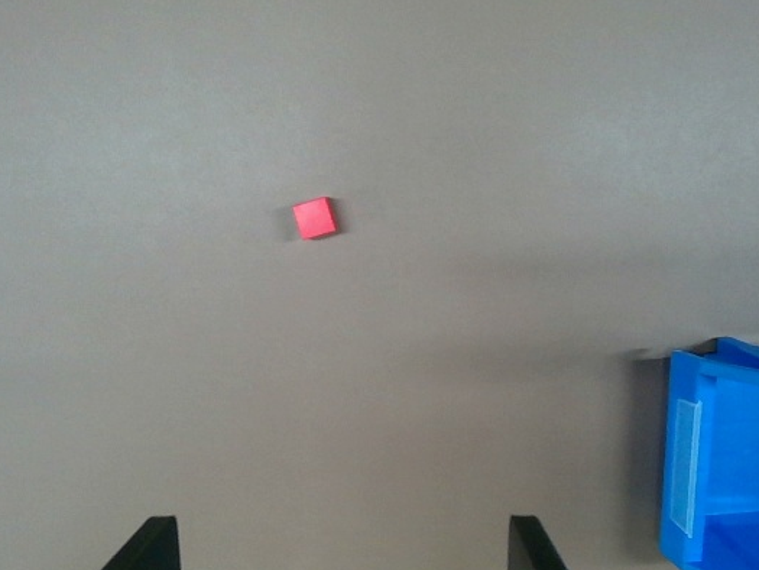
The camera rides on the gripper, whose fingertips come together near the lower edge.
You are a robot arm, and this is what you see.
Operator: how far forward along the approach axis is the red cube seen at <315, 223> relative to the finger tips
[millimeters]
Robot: Roughly 409 mm.
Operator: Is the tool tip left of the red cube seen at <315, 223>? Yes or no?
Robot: No.
